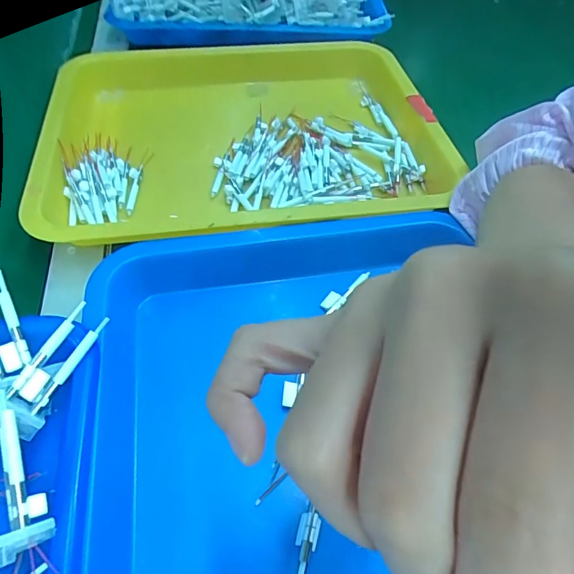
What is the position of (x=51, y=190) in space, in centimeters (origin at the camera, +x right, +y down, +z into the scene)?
(-17.4, -7.1, 32.5)

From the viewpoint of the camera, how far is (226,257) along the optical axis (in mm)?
293

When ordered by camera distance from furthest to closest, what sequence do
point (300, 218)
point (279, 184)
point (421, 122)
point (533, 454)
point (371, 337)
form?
point (421, 122)
point (279, 184)
point (300, 218)
point (371, 337)
point (533, 454)

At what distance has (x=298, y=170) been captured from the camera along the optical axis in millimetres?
367

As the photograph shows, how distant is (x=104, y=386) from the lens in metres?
0.246

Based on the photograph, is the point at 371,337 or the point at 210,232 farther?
the point at 210,232

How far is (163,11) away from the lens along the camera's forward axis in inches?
19.88

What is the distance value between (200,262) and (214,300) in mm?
29

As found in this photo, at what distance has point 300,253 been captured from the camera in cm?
30.3

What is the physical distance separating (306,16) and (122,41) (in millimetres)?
221

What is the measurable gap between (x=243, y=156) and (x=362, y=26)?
267mm

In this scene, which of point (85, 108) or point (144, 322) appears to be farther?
point (85, 108)

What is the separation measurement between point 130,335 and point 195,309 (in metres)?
0.045

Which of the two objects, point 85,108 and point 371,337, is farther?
point 85,108

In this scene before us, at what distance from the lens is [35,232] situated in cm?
28.8

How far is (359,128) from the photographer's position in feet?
1.338

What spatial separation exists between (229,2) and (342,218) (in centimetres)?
33.3

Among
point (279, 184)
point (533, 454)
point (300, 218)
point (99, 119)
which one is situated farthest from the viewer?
point (99, 119)

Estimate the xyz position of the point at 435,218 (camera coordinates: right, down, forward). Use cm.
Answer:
(10.5, -4.8, 31.2)

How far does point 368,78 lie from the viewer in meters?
0.479

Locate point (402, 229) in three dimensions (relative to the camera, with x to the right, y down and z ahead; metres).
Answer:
(0.080, -0.040, 0.306)

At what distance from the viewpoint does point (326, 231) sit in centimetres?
30.0
